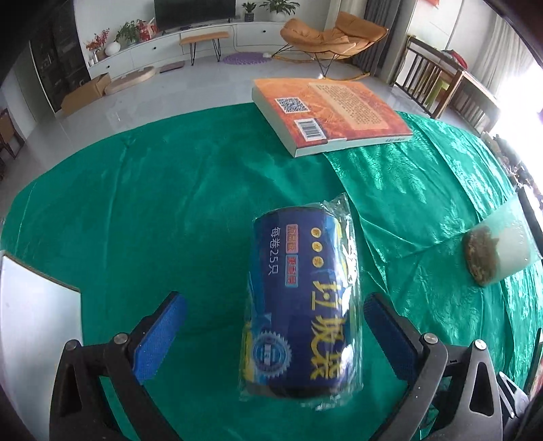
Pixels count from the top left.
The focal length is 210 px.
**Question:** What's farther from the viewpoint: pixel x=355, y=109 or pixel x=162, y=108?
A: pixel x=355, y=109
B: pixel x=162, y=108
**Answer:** B: pixel x=162, y=108

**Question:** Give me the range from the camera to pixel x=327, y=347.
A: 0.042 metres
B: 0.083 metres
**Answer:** B: 0.083 metres

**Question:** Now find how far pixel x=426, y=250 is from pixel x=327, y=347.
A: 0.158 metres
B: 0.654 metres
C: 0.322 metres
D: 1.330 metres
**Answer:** A: 0.158 metres

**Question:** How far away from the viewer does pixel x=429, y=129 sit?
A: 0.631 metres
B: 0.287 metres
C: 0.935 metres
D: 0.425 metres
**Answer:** B: 0.287 metres

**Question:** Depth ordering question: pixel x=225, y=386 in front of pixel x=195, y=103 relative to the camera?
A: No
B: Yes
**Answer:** B: Yes

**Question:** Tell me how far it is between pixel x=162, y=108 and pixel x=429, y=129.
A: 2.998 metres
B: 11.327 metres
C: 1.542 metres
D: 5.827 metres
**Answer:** C: 1.542 metres

